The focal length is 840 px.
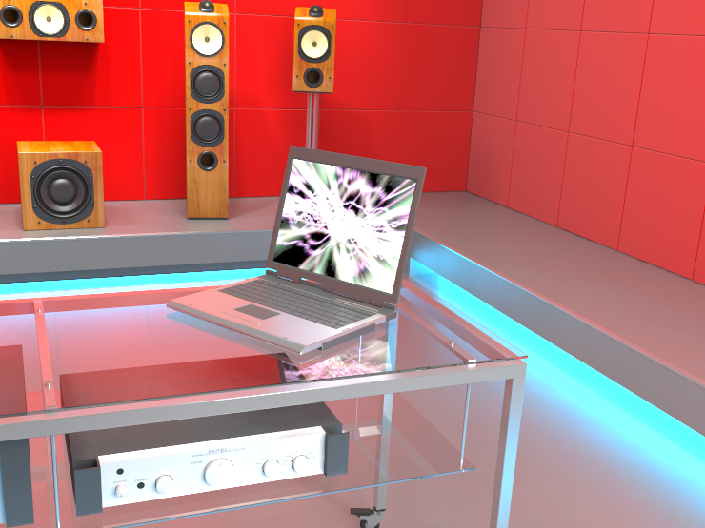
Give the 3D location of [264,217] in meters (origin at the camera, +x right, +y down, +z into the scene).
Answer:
(-0.46, -0.24, 4.38)

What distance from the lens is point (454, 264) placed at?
3.89 m

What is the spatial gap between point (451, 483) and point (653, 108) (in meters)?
2.20

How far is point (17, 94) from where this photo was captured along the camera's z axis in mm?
4280

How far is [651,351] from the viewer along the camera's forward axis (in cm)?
275

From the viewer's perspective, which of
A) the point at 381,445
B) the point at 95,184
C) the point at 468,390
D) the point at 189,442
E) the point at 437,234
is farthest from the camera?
the point at 437,234

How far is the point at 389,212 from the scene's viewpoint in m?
1.61

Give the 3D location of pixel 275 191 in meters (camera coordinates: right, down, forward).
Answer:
(-0.44, -0.42, 4.92)

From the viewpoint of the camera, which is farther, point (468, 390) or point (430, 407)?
point (430, 407)

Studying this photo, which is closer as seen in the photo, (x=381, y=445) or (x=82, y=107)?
(x=381, y=445)

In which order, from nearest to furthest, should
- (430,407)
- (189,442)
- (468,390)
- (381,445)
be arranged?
(189,442), (468,390), (381,445), (430,407)

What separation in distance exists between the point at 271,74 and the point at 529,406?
2.62 meters

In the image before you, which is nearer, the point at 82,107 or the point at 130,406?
the point at 130,406

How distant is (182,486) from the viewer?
1324 mm

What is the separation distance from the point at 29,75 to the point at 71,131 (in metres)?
0.34

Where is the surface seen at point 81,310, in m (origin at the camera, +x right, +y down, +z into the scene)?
(-0.50, 0.09, 1.57)

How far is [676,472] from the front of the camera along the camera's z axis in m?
2.48

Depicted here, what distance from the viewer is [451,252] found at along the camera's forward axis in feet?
12.9

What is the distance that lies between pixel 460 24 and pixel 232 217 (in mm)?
1868

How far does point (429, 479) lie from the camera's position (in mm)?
2382

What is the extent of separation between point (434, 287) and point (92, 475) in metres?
3.04

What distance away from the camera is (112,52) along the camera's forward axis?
4.39 metres

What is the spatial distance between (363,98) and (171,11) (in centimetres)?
118
